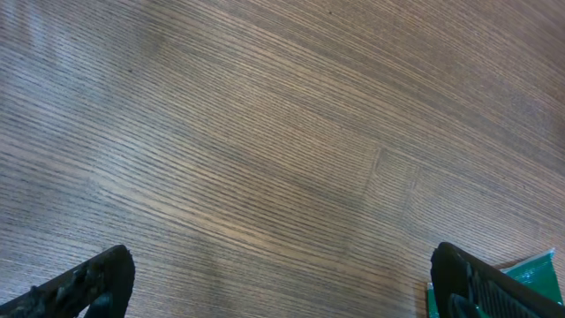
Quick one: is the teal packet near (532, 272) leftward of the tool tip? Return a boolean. false
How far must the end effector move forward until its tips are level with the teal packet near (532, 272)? 107 millimetres from the fingertips.
